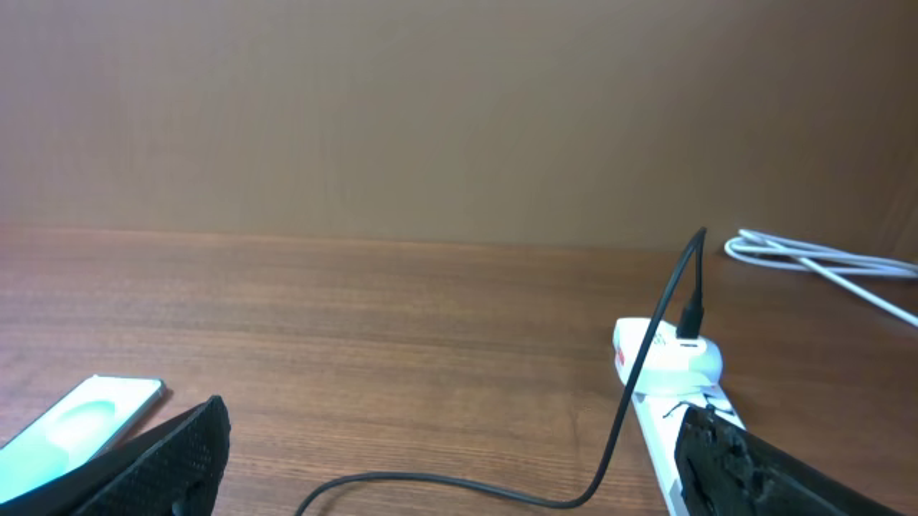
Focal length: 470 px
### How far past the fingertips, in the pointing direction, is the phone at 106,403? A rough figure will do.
About 19 cm.

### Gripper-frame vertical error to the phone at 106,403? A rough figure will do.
Down by 17 cm.

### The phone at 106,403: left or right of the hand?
Left.

